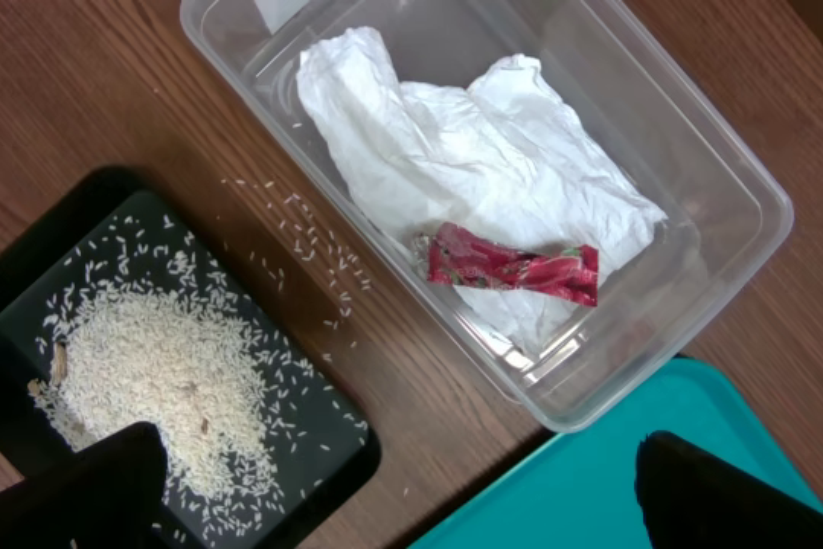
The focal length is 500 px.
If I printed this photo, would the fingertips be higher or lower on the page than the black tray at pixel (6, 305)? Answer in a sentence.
The fingertips are lower in the photo.
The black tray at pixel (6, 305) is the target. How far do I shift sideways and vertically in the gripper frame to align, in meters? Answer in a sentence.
The sideways and vertical offset from the gripper's axis to the black tray at pixel (6, 305) is 0.29 m left and 0.10 m down.
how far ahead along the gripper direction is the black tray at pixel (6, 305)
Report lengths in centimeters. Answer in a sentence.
Moving straight along its axis, the tool tip reaches the level of the black tray at pixel (6, 305) after 24 cm.
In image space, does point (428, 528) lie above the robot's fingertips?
No.
